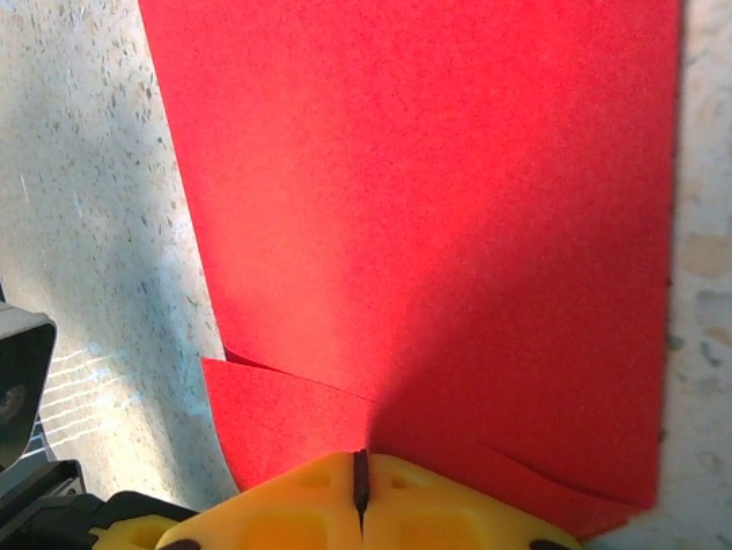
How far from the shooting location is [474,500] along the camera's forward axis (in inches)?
2.79

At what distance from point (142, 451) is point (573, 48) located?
247 millimetres

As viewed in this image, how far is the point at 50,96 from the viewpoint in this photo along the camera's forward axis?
20.8 centimetres

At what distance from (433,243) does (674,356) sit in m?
0.030

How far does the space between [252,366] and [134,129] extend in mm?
77

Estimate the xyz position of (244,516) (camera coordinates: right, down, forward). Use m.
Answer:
(-0.016, 0.031, 0.067)

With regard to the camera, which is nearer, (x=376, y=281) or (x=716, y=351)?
(x=716, y=351)

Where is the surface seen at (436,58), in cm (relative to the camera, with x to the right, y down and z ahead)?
(0.8, -2.5, 6.2)

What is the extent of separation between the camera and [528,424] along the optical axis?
6.5 centimetres

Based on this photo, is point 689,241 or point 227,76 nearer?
point 689,241

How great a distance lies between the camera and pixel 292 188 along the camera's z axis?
90mm

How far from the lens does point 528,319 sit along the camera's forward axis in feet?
0.202

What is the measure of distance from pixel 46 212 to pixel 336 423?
0.247 meters

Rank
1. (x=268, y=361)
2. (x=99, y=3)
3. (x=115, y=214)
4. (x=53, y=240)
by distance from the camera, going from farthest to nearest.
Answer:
(x=53, y=240) → (x=115, y=214) → (x=99, y=3) → (x=268, y=361)

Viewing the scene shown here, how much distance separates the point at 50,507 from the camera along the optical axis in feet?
0.480

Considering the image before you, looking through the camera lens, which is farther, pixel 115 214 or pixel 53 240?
pixel 53 240

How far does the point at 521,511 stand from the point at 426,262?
3.5 centimetres

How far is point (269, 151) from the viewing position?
0.304 ft

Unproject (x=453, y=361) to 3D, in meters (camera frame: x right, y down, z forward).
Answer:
(0.012, 0.012, 0.072)

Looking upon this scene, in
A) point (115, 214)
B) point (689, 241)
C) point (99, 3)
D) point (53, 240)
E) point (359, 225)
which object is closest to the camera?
point (689, 241)

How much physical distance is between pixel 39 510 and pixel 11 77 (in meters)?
0.217

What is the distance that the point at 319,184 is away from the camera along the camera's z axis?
0.084 metres

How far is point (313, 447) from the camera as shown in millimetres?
108
